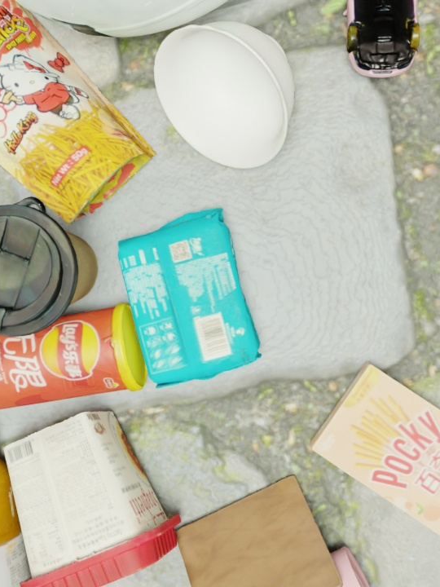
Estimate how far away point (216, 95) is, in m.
0.542
